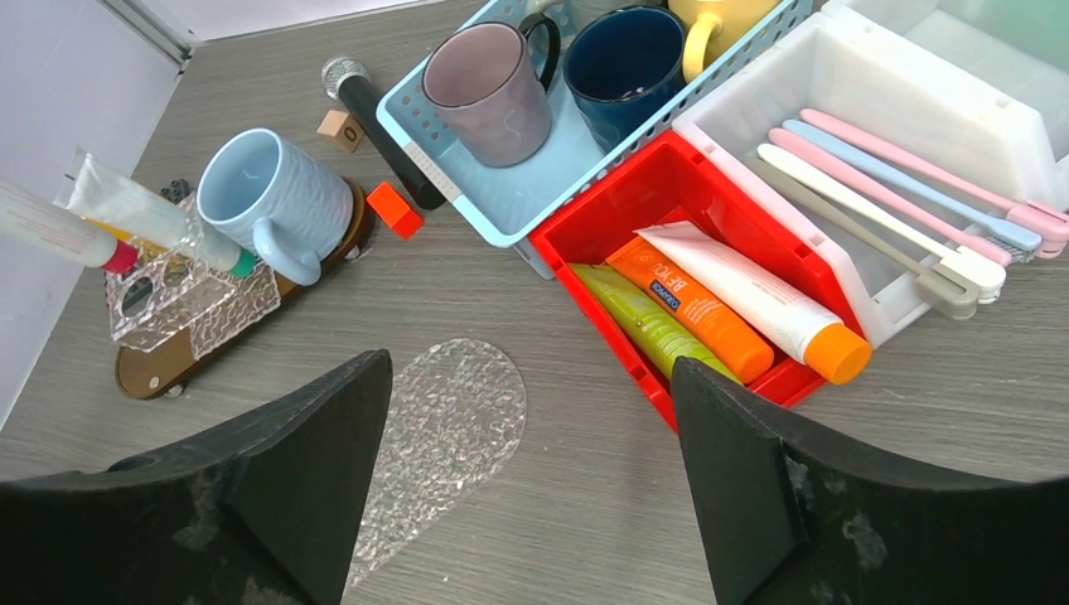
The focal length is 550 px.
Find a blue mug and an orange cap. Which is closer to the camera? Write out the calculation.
Blue mug: at (271, 189), depth ~ 42.3 cm
Orange cap: at (838, 354), depth ~ 27.3 cm
Depths: 27.3 < 42.3
Closer: orange cap
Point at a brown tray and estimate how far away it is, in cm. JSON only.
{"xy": [151, 372], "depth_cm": 51.8}
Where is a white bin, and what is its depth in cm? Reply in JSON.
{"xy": [807, 76], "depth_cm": 37.8}
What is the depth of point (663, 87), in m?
0.36
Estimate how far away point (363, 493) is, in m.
0.13
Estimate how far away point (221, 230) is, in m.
0.44
